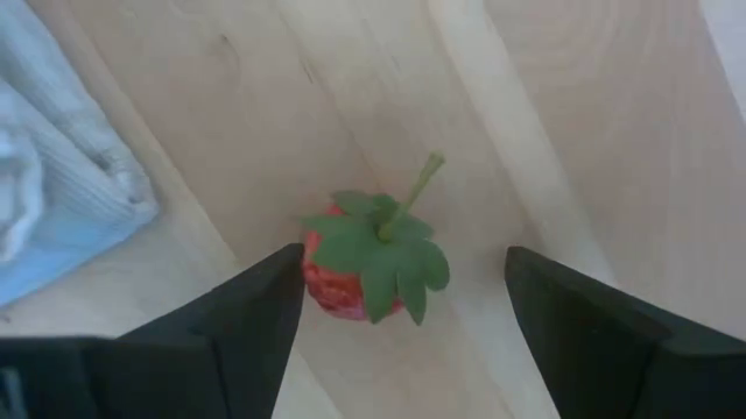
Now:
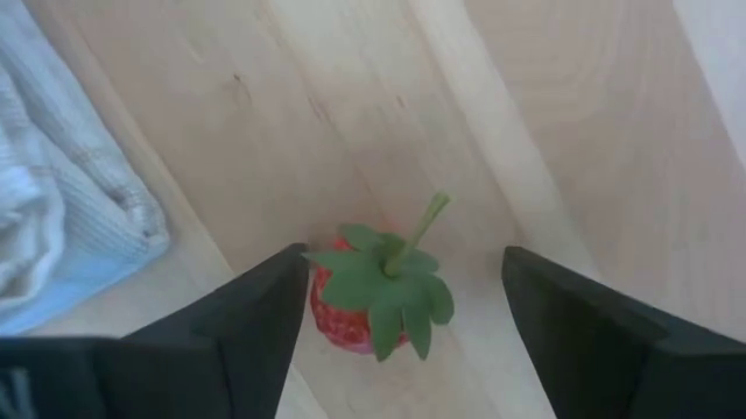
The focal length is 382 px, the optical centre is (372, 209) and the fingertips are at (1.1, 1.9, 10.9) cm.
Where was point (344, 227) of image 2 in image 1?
[337, 194]
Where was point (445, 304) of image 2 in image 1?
[441, 270]
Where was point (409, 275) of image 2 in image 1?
[404, 240]
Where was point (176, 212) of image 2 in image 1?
[163, 179]
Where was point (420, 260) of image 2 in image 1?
[414, 225]
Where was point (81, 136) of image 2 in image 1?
[59, 97]
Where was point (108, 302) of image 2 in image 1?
[97, 273]
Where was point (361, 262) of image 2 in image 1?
[354, 227]
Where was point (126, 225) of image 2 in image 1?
[111, 190]
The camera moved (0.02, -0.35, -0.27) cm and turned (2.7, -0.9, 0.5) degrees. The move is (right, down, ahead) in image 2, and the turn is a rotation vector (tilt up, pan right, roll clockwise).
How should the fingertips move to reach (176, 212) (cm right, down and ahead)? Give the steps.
In image 1: (163, 179)
Lens distortion: small
Corrected for the turn = (163, 179) rotated by (-2.7, 0.9, -0.5) degrees = (171, 199)
Disparity in y = 199 - 212 = -13 px
Pixels from centre = 199 - 209 = -10 px
Depth = (focal length * move down - pixels from centre * move ahead) / disparity = (382 * (-0.35) - (-10) * (-0.27)) / (-13) = (-133.7 - 2.7) / (-13) = -136.4 / (-13) = 10.5 cm
Right of the camera = (x - centre x) * depth / focal length = (176 - 372) * 10.5 / 382 = -5.4 cm
Down from the camera = (y - centre y) * depth / focal length = (212 - 209) * 10.5 / 382 = 0.1 cm
Offset = (right, down, depth) - fingertips = (-5.4, 0.1, 10.5) - (1.1, 1.9, 10.9) = (-6.5, -1.8, -0.4) cm
If I closed now, would that point be between the fingertips? no
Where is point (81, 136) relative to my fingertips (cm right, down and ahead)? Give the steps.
In image 1: (59, 97)
Lens distortion: small
Corrected for the turn = (59, 97) rotated by (-2.7, 0.9, -0.5) degrees = (72, 120)
Disparity in y = 120 - 136 = -16 px
Pixels from centre = 120 - 209 = -89 px
Depth = (focal length * move down - pixels from centre * move ahead) / disparity = (382 * (-0.35) - (-89) * (-0.27)) / (-16) = (-133.7 - 24.03) / (-16) = -157.73 / (-16) = 9.9 cm
Right of the camera ≈ -7.7 cm
Down from the camera ≈ -1.9 cm
Offset = (right, down, depth) - fingertips = (-7.7, -1.9, 9.9) - (1.1, 1.9, 10.9) = (-8.8, -3.8, -1.0) cm
If I closed now, would that point be between the fingertips? no
